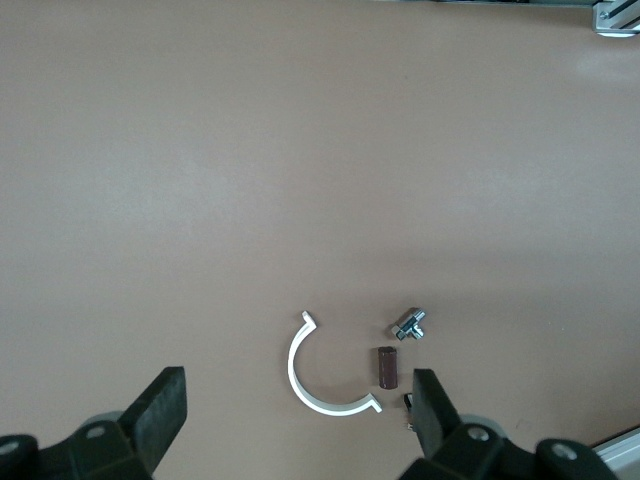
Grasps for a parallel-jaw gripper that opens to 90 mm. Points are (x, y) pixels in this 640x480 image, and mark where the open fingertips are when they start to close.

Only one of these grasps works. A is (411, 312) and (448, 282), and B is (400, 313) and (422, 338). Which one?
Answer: B

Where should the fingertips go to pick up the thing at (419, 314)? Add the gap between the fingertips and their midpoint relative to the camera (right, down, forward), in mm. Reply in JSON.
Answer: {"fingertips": [[400, 312], [421, 340]], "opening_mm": 57, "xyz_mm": [142, 133, 625]}

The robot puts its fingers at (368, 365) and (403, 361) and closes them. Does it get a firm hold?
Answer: Yes

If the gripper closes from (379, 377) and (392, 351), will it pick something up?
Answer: No

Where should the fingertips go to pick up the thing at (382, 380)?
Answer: [[371, 366], [400, 365]]

